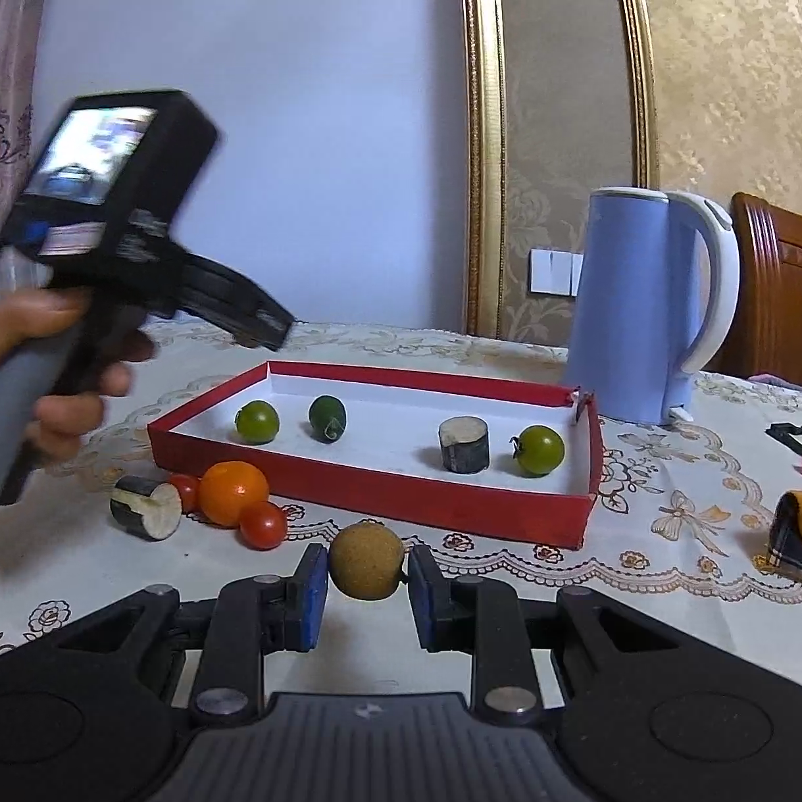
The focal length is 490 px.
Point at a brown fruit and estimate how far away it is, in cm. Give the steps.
Location: (366, 560)
Edge pixels: (360, 600), (371, 519)
Size in the image = √((371 - 360)² + (600 - 519)²) = 82 px
Physical size ≈ 2.3 cm
Distance = focal length × physical size / size in the image = 490 × 2.3 / 82 = 13.7 cm
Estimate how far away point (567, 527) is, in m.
0.257
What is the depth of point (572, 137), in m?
0.805
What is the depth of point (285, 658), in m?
0.197
